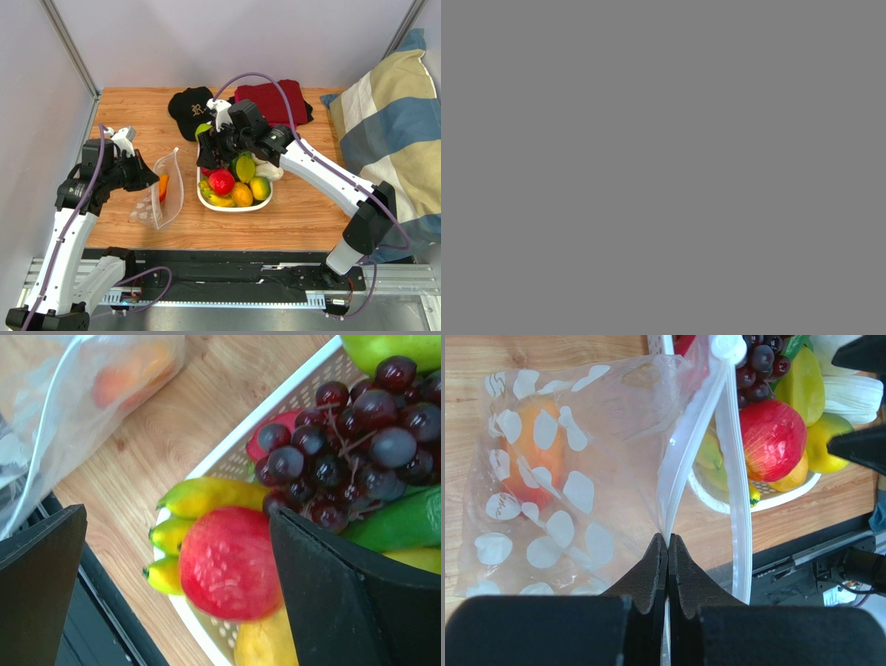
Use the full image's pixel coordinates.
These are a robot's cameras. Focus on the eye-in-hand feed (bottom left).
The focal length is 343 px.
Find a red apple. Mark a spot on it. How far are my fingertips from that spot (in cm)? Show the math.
Where the fingertips would meet: at (175, 513), depth ≈ 14.9 cm
Red apple: at (227, 563), depth ≈ 21.1 cm
Forward = object depth - fingertip depth = 21.1 - 14.9 = 6.2 cm
Right of the fingertips ≈ 3.2 cm
Down from the fingertips ≈ 3.8 cm
Distance = √(forward² + right² + down²) = √(6.2² + 3.2² + 3.8²) = 7.9 cm
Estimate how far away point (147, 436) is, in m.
0.40
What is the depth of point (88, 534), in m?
0.43
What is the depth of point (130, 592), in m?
0.41
